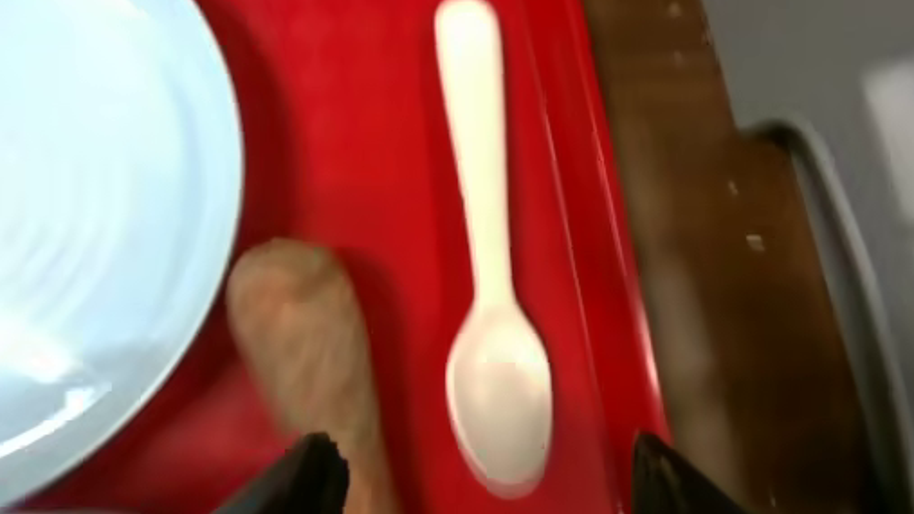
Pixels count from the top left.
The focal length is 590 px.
In tool coordinates, the vertical delta from the gripper's pointing axis to the plate located at column 76, row 136 is three centimetres up.
The lateral correction needed for the plate located at column 76, row 136 is to the left.
